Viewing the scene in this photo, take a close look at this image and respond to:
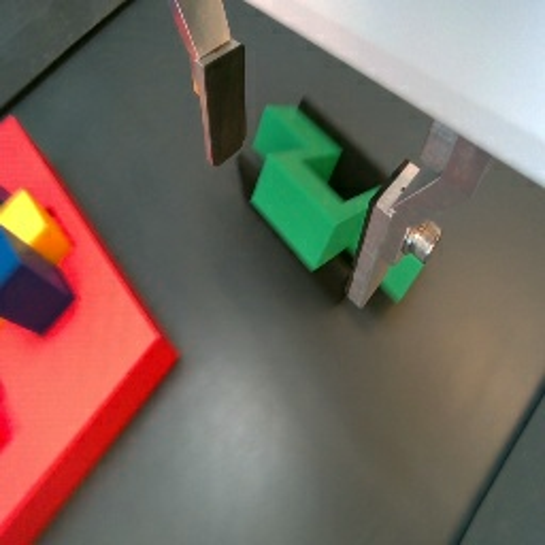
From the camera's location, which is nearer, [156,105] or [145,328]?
[145,328]

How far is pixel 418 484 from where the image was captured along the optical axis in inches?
9.64

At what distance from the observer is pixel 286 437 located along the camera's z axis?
0.262 meters

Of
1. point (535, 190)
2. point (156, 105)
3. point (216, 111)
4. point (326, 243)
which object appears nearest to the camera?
point (216, 111)

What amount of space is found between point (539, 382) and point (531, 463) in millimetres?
55

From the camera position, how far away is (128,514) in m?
0.254

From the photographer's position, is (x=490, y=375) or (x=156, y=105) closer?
(x=490, y=375)

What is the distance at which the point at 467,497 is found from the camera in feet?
0.787

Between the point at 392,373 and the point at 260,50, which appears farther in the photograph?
the point at 260,50

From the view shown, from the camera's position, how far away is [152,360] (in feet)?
0.821

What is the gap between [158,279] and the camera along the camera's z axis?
310 millimetres

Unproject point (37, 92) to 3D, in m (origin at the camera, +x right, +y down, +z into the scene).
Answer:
(-0.274, -0.164, 0.395)

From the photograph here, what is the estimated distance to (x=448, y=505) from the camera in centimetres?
23.9

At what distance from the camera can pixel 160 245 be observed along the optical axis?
1.051 feet

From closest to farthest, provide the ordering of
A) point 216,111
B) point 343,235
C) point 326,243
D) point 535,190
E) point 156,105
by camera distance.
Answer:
point 216,111 → point 326,243 → point 343,235 → point 535,190 → point 156,105

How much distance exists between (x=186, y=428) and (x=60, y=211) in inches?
6.74

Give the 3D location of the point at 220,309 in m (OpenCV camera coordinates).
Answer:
(-0.041, 0.023, 0.297)

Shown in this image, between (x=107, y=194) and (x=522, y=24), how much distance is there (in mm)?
357

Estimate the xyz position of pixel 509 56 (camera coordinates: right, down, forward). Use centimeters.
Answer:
(4.0, -2.7, 5.5)

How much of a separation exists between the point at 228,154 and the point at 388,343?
0.604 feet

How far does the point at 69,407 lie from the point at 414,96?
0.251 metres

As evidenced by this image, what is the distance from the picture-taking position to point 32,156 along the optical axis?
0.971 feet

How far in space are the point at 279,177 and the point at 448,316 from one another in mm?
171
